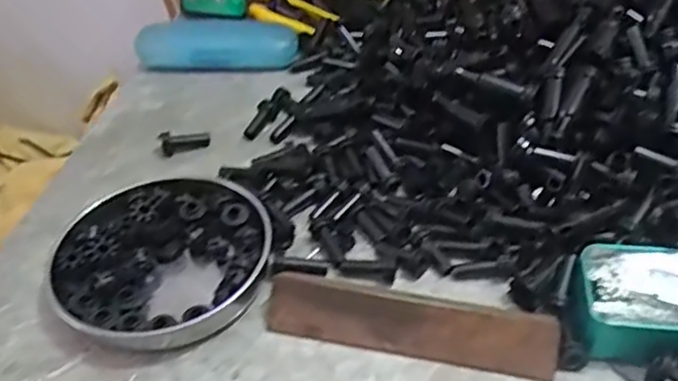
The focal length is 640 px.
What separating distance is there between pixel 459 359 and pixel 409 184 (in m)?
0.158

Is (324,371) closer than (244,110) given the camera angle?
Yes

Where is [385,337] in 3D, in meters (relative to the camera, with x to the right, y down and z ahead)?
(0.030, 0.093, 0.399)

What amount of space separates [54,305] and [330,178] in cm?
21.2

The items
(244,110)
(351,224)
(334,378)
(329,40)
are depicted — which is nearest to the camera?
(334,378)

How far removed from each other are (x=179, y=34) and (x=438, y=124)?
29.0 centimetres

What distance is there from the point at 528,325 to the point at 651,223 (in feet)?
0.392

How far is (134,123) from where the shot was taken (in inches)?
24.39

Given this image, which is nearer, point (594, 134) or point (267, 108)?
point (594, 134)

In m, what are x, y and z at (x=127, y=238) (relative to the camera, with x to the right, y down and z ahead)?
(-0.145, 0.034, 0.467)

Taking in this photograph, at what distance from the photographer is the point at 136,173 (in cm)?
56.8

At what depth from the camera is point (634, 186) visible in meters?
0.428

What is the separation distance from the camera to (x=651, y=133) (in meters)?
0.441

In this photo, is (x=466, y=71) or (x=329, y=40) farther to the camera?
(x=329, y=40)

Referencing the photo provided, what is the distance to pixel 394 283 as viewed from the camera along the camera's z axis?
44.1 cm

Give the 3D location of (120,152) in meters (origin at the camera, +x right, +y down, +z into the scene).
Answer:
(-0.186, -0.031, 0.586)

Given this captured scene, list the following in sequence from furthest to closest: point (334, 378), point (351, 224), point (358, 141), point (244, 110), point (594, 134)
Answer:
point (244, 110) > point (358, 141) > point (351, 224) > point (594, 134) > point (334, 378)

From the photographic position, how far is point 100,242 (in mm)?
462

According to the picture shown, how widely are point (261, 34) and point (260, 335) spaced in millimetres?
360

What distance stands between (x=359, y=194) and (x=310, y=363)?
0.478ft

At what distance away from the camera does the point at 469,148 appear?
51.4cm

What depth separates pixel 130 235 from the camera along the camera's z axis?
0.468m

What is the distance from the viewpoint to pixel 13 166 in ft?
3.034
